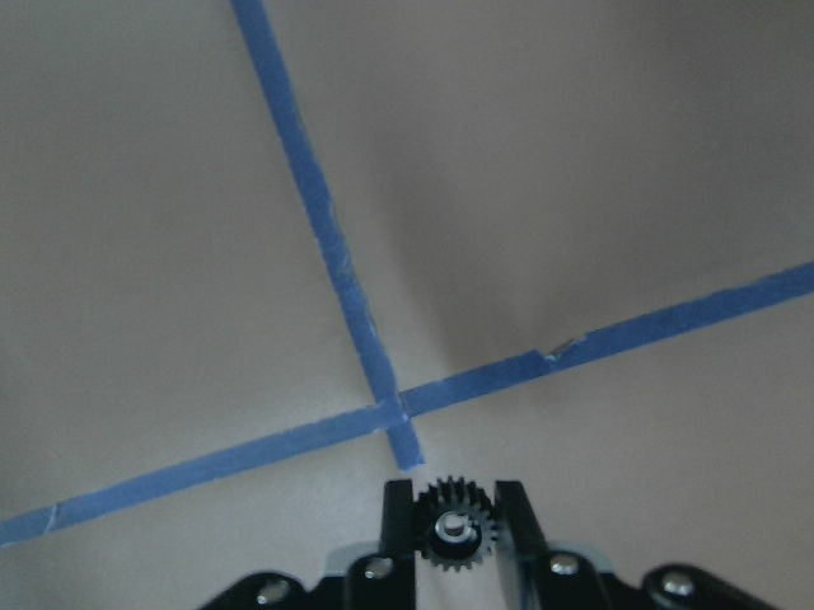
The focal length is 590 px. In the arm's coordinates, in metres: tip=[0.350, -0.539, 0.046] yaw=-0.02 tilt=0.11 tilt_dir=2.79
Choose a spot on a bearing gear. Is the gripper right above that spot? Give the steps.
Bearing gear: pixel (452, 535)
Going straight down, the gripper lands at: (454, 521)
Gap right in the image ≈ -0.001 m
Gap up in the image ≈ -0.001 m
Image right, in the arm's axes = (cos(yaw), sin(yaw)) = (cos(-0.02), sin(-0.02)) = (1.000, -0.020)
Image up, in the arm's axes = (-sin(yaw), cos(yaw)) = (0.020, 1.000)
Move = gap right · image right + gap up · image up = -0.001 · (1.000, -0.020) + (-0.001) · (0.020, 1.000) = (-0.001, -0.001) m
Goal = tip + move = (0.350, -0.539) + (-0.001, -0.001) = (0.349, -0.540) m
Length of the move = √((-0.001)² + (-0.001)²) = 0.001 m
Lined up (within 0.02 m)? 0.001 < 0.02, so yes
